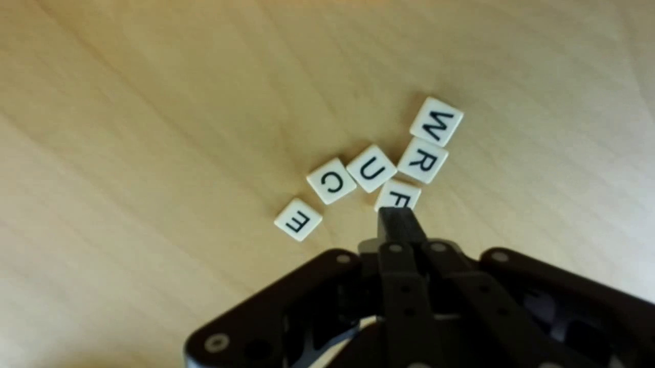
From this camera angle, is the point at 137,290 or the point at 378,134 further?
the point at 137,290

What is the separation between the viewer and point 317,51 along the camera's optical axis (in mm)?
162

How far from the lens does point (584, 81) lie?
170 millimetres

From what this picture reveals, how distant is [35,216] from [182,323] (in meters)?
0.10

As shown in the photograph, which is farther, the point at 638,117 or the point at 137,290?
the point at 137,290

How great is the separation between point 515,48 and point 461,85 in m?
0.03

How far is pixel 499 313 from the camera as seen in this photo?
89 mm

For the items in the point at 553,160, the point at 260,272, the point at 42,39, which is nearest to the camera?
the point at 42,39

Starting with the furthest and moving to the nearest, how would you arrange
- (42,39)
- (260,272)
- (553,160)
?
(260,272), (553,160), (42,39)

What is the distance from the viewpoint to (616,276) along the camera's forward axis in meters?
0.21

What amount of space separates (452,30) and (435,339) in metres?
0.13

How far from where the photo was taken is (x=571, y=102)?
0.569ft

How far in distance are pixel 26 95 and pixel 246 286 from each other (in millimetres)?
139

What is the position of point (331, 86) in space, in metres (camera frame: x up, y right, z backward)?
(0.045, 0.001, -0.169)

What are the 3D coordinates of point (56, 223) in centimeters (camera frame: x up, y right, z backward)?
(-1.9, -14.1, -19.5)

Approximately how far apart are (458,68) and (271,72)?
83 millimetres

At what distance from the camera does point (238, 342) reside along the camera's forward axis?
8.6 centimetres

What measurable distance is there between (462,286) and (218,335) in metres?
0.06

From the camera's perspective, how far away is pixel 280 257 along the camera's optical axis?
0.20 m

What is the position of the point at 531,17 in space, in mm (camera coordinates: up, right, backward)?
(72, 85, -158)

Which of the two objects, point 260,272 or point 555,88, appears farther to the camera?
point 260,272

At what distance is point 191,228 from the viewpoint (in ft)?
0.65

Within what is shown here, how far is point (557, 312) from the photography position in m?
0.11
